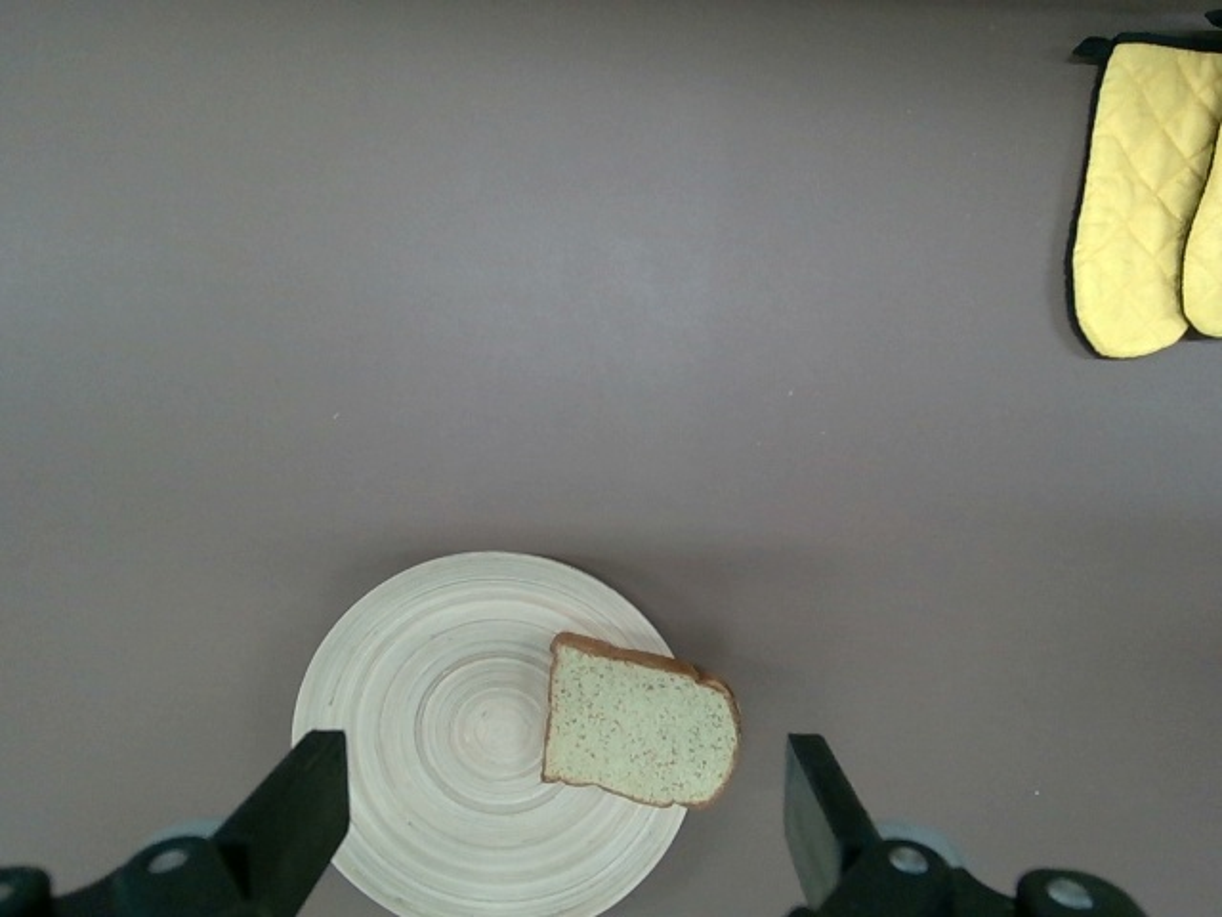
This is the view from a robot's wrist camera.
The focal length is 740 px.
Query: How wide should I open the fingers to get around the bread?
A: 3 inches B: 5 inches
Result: B: 5 inches
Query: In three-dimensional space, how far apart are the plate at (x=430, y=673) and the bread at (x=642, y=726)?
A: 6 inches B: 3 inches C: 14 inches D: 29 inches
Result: A: 6 inches
